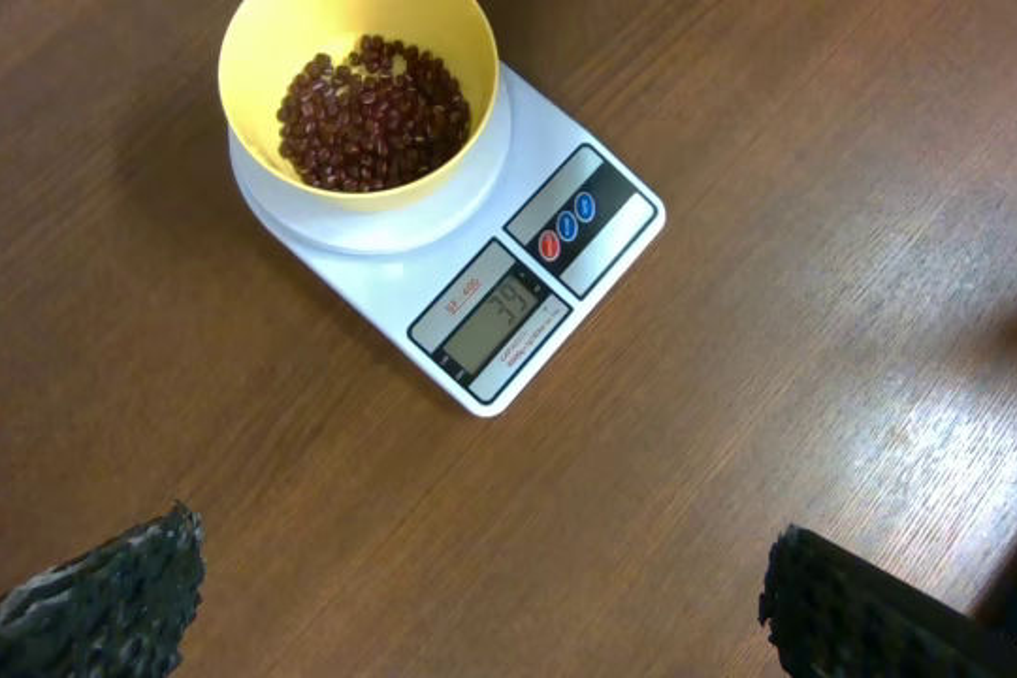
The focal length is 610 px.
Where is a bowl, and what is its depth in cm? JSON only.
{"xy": [281, 29], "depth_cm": 28.2}
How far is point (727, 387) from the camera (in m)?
0.33
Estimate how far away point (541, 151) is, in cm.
32.4
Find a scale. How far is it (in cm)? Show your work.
Position in the image: (479, 270)
Endpoints: (345, 297), (533, 89)
Size in pixels = √((533 - 345)² + (297 - 89)²) = 280 px
Actual size ≈ 15.1 cm
Depth = focal length · actual size / size in pixels = 610 · 15.1 / 280 = 32.9 cm
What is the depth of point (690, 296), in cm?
33.6
